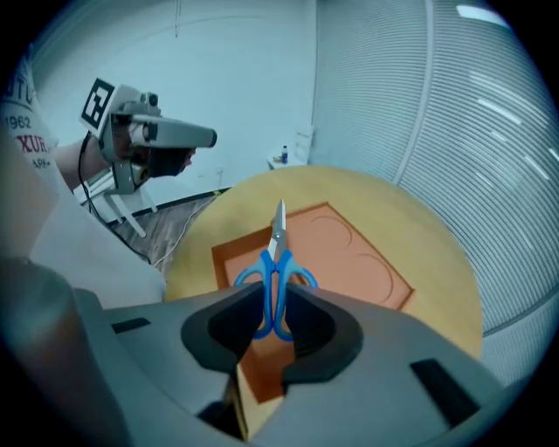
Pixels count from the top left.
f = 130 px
[request] Where in the image can you see the box?
[reply] x=349, y=254
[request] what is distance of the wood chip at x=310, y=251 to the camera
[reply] Wood chip not visible
